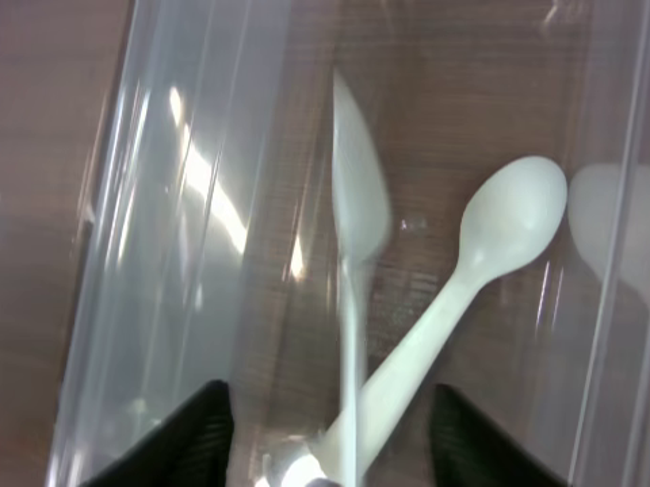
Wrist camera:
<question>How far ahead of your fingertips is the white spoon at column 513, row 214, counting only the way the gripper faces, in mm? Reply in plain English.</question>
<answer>Ignoring sideways offset, the white spoon at column 513, row 214 is ahead of the fingertips along the gripper's axis by 87 mm.</answer>
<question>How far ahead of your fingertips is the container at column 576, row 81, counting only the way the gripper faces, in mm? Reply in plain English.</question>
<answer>Ignoring sideways offset, the container at column 576, row 81 is ahead of the fingertips along the gripper's axis by 122 mm.</answer>
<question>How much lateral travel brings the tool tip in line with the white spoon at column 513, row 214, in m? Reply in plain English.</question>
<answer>In the left-right direction, the white spoon at column 513, row 214 is displaced from the claw by 0.070 m to the right.</answer>
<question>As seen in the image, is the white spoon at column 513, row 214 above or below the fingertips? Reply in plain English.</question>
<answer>In the image, the white spoon at column 513, row 214 is above the fingertips.</answer>
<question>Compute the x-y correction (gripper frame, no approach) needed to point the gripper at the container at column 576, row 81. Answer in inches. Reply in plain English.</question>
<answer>Aligning the claw with the container at column 576, row 81 in the tool frame takes 4.0 in to the right and 2.2 in up.</answer>
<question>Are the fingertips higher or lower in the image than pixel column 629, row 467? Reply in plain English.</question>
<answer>The fingertips are higher in the image.</answer>
